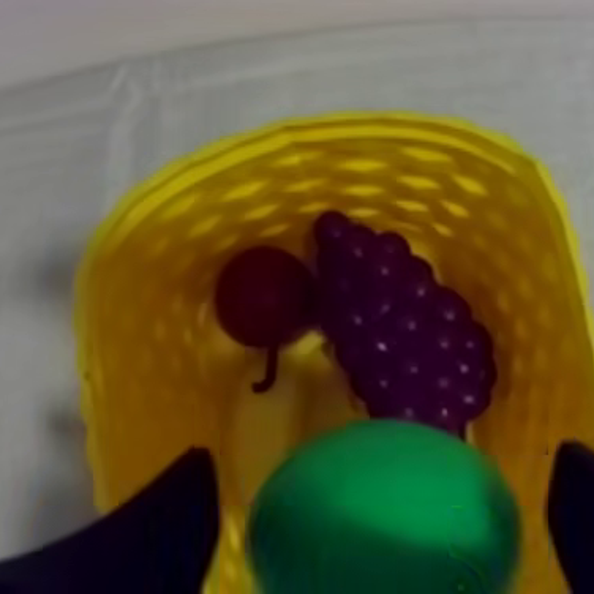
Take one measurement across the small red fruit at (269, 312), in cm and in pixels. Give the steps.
Physical size ≈ 4.9 cm
Opposite edges: (229, 333), (313, 291)
Size in the image = √((313 − 229)² + (333 − 291)²) = 94 px
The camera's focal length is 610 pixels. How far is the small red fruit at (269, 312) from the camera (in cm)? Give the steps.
Distance = focal length × physical size / size in the image = 610 × 4.9 / 94 = 31.8 cm
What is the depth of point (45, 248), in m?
0.358
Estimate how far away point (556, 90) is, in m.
0.356
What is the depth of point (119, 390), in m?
0.233
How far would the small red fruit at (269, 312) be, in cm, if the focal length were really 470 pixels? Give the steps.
Distance = focal length × physical size / size in the image = 470 × 4.9 / 94 = 24.5 cm
